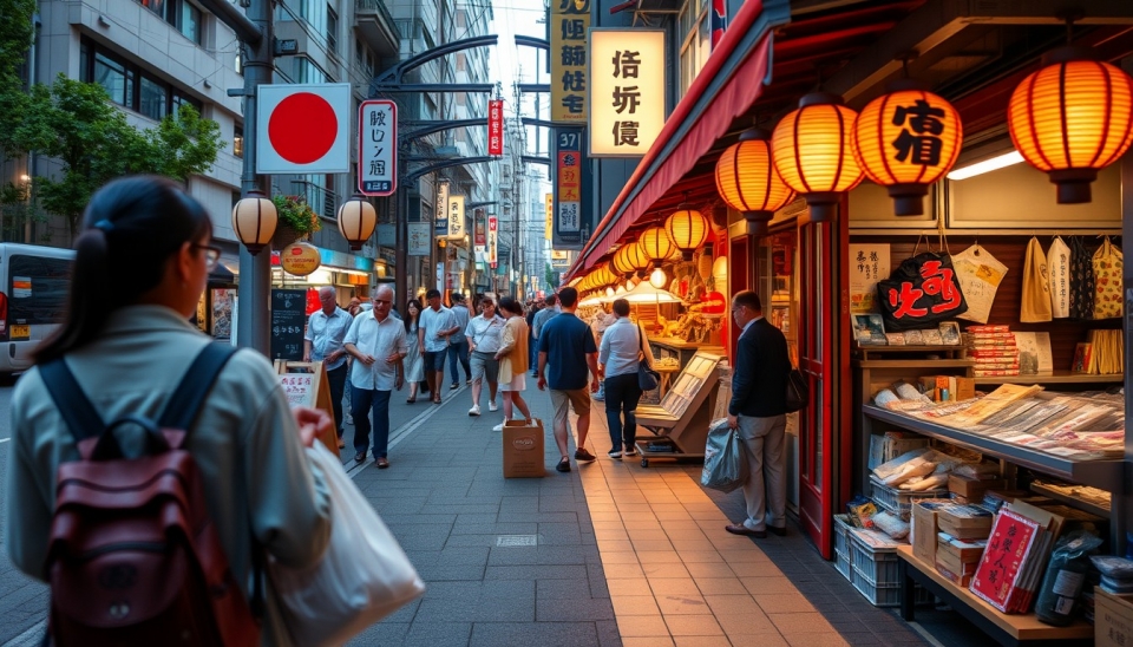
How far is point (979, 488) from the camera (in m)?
5.051
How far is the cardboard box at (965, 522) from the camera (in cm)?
461.3
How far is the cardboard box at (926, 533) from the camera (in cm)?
487.5
